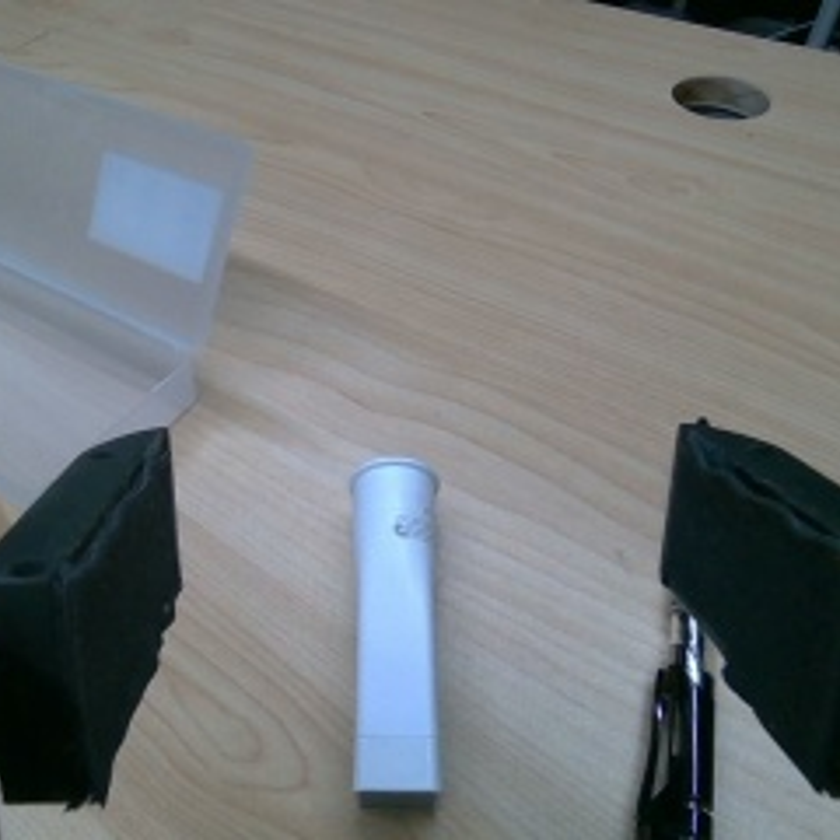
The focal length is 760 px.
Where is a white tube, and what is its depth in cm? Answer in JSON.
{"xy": [397, 631], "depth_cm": 18.8}
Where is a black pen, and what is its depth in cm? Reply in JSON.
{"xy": [680, 743], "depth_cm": 18.4}
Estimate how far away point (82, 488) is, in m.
0.083
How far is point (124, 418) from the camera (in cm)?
25.0
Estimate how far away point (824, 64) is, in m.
0.423
